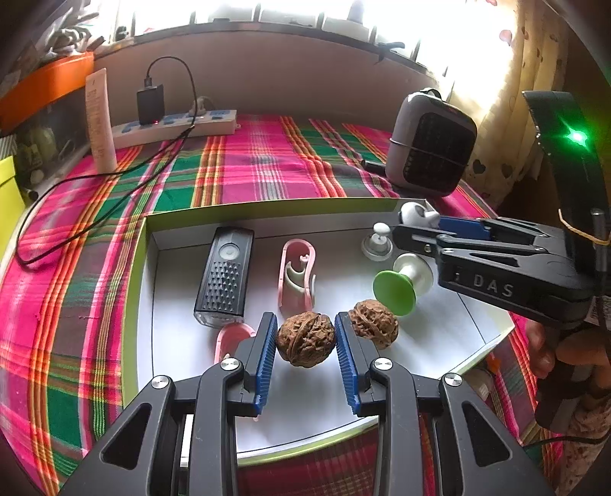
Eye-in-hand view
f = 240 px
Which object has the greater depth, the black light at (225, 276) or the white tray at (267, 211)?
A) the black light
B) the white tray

B

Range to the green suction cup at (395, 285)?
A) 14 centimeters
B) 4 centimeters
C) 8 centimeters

A

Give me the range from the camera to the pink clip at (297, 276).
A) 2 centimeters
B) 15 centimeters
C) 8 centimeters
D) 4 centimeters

B

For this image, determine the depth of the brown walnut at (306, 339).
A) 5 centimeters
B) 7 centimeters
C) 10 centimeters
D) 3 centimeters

C

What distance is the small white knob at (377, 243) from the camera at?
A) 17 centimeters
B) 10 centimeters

A

